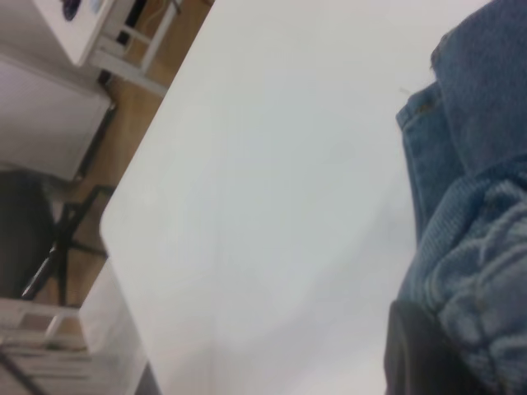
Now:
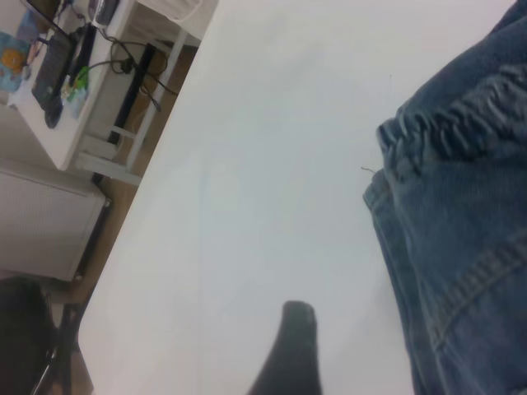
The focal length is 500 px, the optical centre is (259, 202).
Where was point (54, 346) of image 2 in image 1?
[54, 240]
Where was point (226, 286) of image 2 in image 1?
[255, 187]
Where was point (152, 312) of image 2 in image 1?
[179, 205]
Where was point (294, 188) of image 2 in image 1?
[331, 102]
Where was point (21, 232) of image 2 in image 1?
[25, 125]
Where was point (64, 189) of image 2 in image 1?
[70, 87]
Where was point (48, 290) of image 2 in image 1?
[50, 186]
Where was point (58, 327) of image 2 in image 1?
[57, 223]
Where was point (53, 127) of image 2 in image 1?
[71, 19]
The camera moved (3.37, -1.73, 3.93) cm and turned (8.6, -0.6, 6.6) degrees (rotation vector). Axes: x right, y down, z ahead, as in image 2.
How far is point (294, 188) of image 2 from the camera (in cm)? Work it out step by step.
Match in image 1: (331, 102)
Lens distortion: small
Without the rotation = (331, 102) rotated by (-8.6, 0.6, -6.6) degrees = (327, 170)
Shift in x = 327 - 294 = 33 px
Pixels from centre = 327 - 259 = 68 px
Depth = (focal length * move right - pixels from centre * move ahead) / shift = (500 * 3.37 - 68 * 3.93) / 33 = (1685 - 267.24) / 33 = 1417.76 / 33 = 43.0 cm
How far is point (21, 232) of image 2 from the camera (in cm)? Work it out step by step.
Match in image 1: (25, 125)
Lens distortion: small
Without the rotation = (25, 125) rotated by (-8.6, 0.6, -6.6) degrees = (30, 227)
Shift in x = 30 - 21 = 9 px, too small to triangulate
Depth by eye ≈ 293.1 cm
